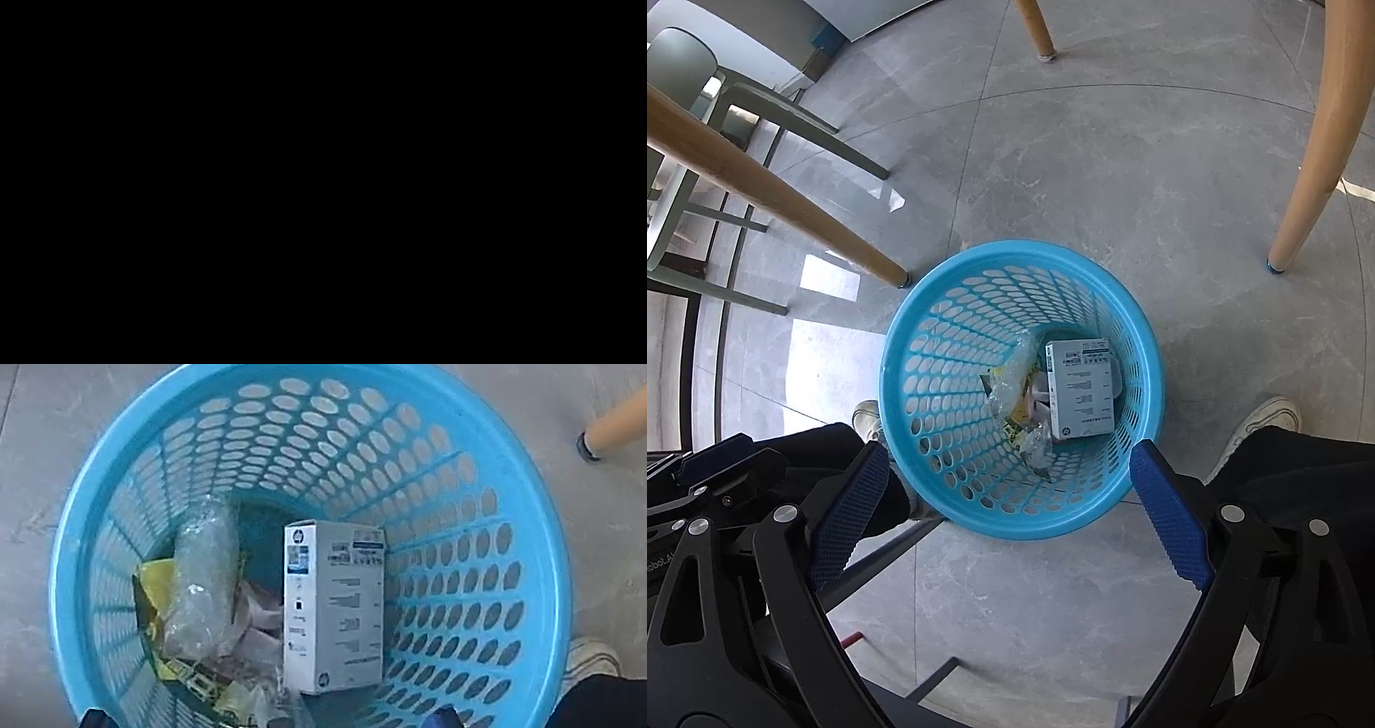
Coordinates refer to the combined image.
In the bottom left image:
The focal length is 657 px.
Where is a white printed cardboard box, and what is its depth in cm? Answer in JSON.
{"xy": [335, 604], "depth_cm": 38.8}
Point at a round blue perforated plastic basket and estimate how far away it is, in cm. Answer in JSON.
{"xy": [515, 546], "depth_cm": 31.5}
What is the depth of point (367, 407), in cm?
34.0
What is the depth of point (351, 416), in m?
0.352
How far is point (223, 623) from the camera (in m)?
0.413
